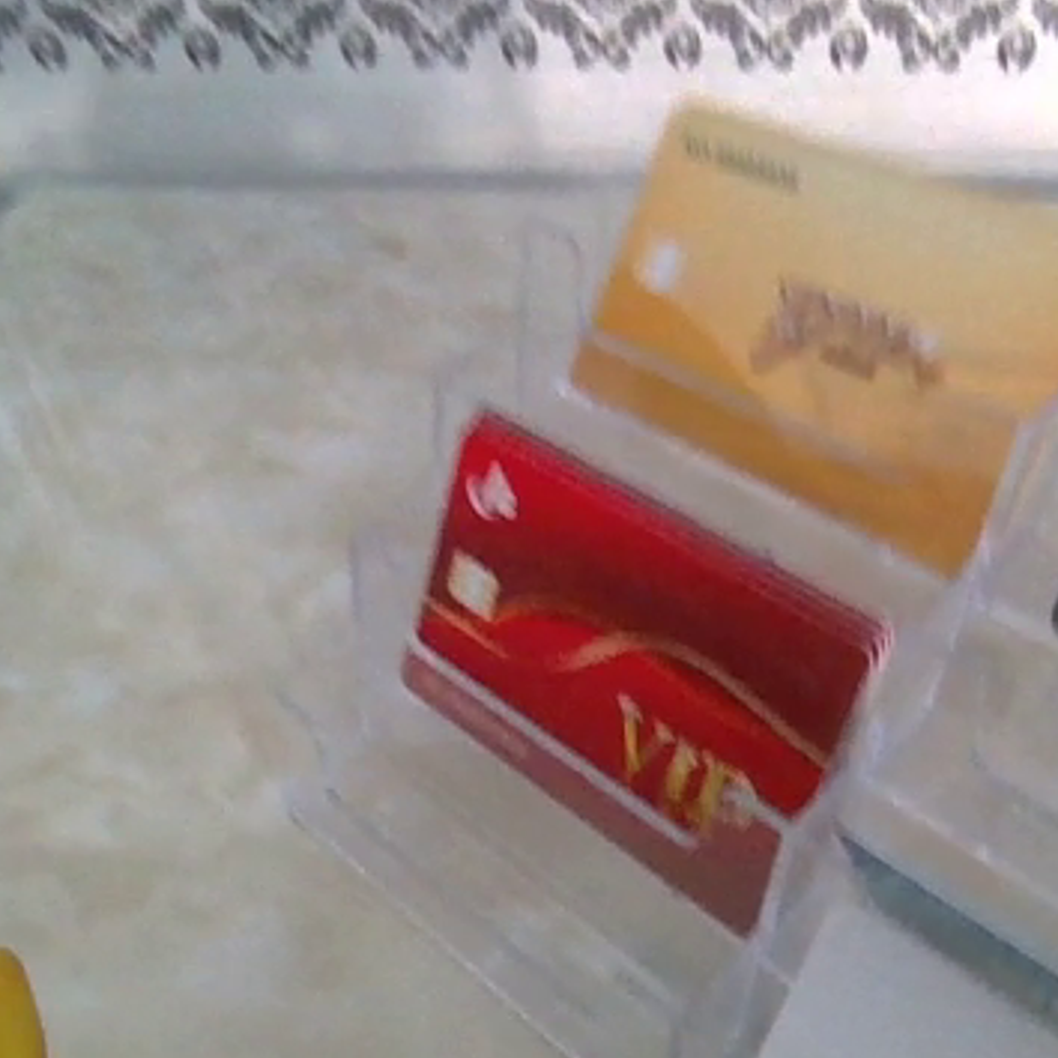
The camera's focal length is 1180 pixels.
To help someone find the red card seen at (670, 682), should I tell them to look right of the tan card seen at (850, 324) in the image?

no

Laying a cloth over one half of the frame, left or right, which half leaves the tan card seen at (850, 324) covered?

right

